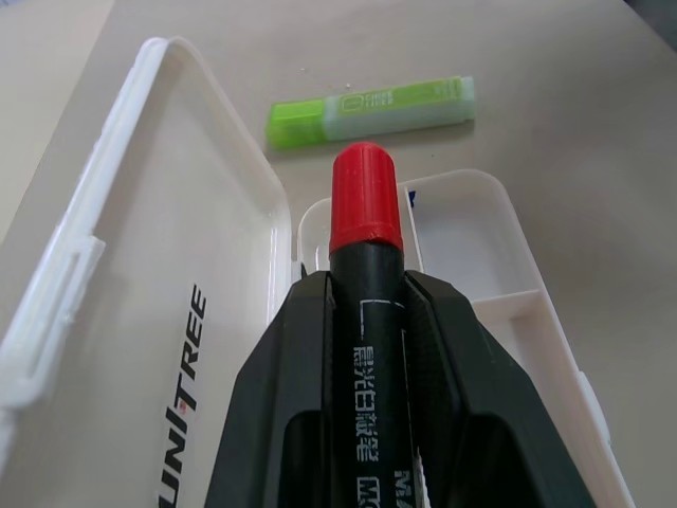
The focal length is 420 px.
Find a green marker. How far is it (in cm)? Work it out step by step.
Location: (442, 101)
Edges: (267, 127), (474, 97)
Span in pixels = sqrt((474 - 267)^2 + (127 - 97)^2) = 209 px
Actual span ≈ 11.6 cm
Depth = focal length * actual span / span in pixels = 420 * 11.6 / 209 = 23.3 cm
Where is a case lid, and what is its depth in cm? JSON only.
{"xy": [180, 206], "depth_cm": 13.1}
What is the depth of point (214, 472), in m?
0.055
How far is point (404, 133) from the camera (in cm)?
22.5
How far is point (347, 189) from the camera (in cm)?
10.5
